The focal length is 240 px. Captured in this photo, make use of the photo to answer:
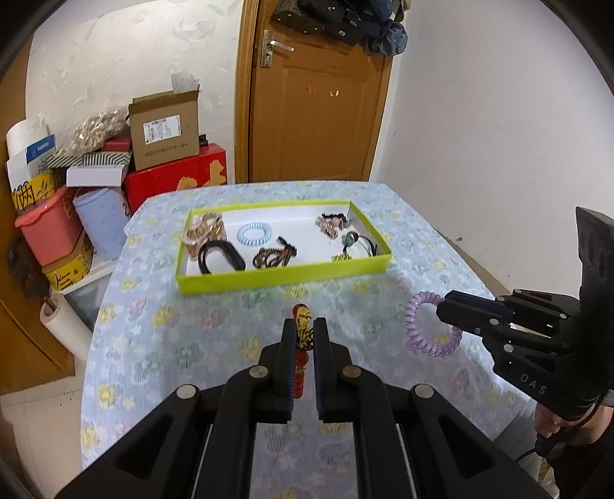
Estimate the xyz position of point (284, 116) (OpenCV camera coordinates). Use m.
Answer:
(-0.088, -0.661, 0.916)

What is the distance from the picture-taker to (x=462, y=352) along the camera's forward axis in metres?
0.227

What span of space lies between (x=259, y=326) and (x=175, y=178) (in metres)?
0.724

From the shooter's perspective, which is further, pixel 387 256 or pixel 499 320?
pixel 387 256

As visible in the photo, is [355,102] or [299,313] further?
[355,102]

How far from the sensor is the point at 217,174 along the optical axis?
815mm

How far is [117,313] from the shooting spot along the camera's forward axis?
0.719 ft

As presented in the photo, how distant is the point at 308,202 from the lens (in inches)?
15.33

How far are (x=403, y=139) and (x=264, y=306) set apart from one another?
143.9cm

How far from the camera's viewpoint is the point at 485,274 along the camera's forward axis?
3.439 ft

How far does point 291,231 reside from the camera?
14.53 inches

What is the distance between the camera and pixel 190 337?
0.217m

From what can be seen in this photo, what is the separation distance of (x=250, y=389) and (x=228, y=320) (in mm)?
185

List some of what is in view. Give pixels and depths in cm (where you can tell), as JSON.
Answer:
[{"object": "pinkish clip", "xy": [329, 224], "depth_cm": 39.0}, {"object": "black band", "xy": [222, 256]}, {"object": "yellow-green tray", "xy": [284, 278], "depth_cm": 27.7}, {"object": "light blue spiral tie", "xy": [254, 233]}, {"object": "green bead", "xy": [348, 240], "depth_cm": 34.9}]

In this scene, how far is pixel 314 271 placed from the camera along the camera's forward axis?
0.929ft

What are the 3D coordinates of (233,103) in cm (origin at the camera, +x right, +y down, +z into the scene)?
(-29.1, -66.4, 79.1)

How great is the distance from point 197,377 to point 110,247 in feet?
2.356

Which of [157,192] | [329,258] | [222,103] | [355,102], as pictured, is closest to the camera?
[329,258]
